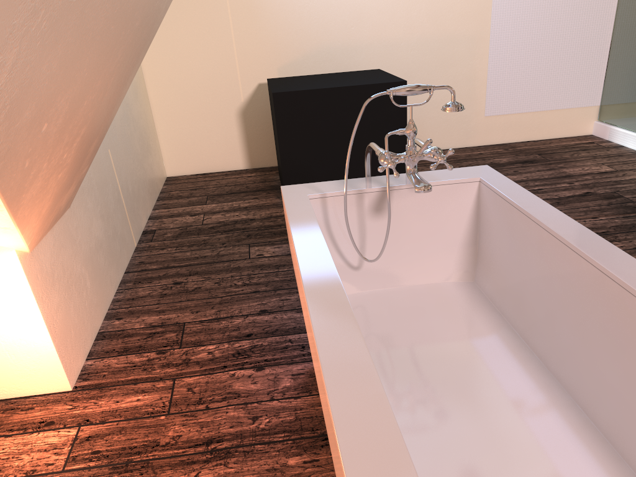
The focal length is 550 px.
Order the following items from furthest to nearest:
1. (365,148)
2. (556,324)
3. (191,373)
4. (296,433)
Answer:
(365,148), (191,373), (296,433), (556,324)

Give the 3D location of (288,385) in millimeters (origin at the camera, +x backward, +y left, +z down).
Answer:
(-2045, 110, 464)

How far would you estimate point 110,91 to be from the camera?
1.73 metres

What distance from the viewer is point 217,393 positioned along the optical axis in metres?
2.03

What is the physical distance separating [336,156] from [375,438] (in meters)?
3.05

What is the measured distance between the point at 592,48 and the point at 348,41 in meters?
2.12

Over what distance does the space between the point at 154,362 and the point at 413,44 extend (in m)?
3.50

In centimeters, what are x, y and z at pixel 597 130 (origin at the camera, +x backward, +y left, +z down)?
(-500, -254, -118)

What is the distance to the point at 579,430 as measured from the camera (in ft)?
4.39

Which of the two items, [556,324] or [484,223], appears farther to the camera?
[484,223]

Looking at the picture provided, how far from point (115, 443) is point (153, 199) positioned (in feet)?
8.28

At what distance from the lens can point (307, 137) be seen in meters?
3.65

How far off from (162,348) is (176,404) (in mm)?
391

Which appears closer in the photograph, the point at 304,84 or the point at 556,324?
the point at 556,324

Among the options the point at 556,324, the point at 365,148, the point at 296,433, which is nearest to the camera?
the point at 556,324

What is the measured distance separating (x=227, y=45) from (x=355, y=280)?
3.07 metres

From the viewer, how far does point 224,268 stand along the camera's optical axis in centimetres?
300

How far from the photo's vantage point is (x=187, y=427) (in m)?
1.88

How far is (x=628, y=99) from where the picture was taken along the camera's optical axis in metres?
4.56

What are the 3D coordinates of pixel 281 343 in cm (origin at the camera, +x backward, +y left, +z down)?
(-230, 15, 34)

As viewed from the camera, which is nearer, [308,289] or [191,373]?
[308,289]

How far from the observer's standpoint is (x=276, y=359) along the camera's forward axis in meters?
2.20

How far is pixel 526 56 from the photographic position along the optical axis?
4.69m
